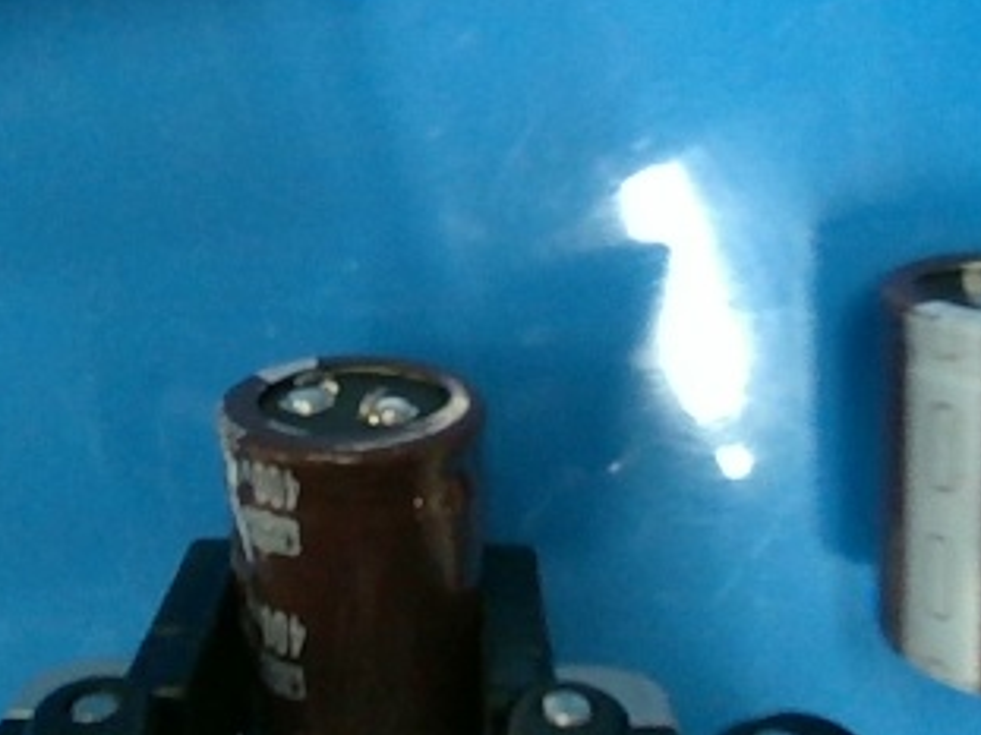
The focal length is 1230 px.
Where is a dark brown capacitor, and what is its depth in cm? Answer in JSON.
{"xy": [351, 452], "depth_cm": 12.4}
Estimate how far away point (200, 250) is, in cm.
15.4
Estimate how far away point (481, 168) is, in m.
0.153
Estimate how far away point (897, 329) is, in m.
0.142
